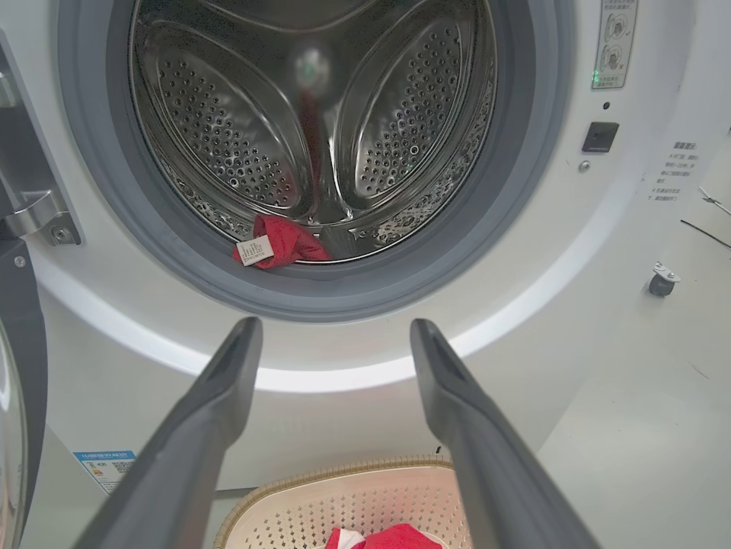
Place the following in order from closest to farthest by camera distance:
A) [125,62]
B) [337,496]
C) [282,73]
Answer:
[125,62] < [337,496] < [282,73]

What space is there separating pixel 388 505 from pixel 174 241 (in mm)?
363

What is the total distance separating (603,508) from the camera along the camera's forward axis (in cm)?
49.7

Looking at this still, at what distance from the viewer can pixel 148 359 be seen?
0.298m

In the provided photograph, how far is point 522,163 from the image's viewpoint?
26.1 centimetres

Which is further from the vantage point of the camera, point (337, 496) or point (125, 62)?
point (337, 496)

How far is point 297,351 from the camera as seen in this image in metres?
0.344

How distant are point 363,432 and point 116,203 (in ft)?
1.063

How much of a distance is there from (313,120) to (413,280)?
0.374 metres

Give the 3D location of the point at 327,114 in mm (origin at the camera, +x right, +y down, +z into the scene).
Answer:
(-59, -245, 560)

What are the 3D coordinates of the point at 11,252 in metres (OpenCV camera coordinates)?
(-0.206, -0.012, 0.197)

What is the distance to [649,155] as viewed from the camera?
0.843ft

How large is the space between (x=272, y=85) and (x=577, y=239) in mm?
458

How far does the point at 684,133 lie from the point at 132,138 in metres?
0.367

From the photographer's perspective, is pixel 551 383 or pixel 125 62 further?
pixel 551 383

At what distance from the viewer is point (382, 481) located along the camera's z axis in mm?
393

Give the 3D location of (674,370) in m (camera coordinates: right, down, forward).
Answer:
(0.578, 0.179, 0.711)

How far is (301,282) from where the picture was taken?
333 millimetres

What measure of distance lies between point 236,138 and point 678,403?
0.858 m

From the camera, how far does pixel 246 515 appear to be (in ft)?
1.117

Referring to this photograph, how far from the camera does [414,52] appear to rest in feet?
1.549

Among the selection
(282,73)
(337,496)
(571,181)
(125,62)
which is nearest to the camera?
(125,62)

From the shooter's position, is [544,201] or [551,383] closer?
[544,201]
